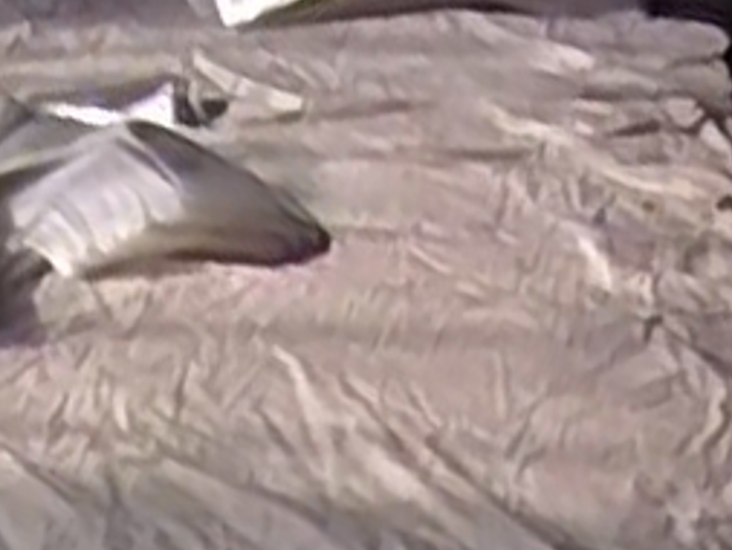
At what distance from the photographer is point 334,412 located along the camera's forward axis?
0.787 metres

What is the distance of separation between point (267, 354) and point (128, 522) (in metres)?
0.142

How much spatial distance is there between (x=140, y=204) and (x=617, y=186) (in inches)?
8.97

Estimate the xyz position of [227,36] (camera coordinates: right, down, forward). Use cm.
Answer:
(-8.7, -14.8, 123.6)

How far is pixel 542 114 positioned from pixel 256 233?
0.687ft

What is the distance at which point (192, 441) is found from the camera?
771 millimetres

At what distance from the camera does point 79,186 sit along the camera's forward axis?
3.110 ft

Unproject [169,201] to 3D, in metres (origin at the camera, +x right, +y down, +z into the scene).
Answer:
(-0.092, -0.034, 0.920)

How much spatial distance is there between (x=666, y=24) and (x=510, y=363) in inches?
17.54

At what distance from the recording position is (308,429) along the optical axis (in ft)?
2.548

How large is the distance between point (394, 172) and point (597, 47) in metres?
0.212

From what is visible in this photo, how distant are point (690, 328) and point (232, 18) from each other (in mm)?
516

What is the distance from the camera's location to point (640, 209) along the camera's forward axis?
0.934m

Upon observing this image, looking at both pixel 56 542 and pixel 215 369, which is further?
pixel 215 369

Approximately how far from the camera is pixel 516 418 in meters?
0.769

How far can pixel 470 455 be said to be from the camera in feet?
2.438

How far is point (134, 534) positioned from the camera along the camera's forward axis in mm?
704

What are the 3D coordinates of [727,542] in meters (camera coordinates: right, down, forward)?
(0.124, 0.092, 0.685)

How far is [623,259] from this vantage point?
0.884 meters
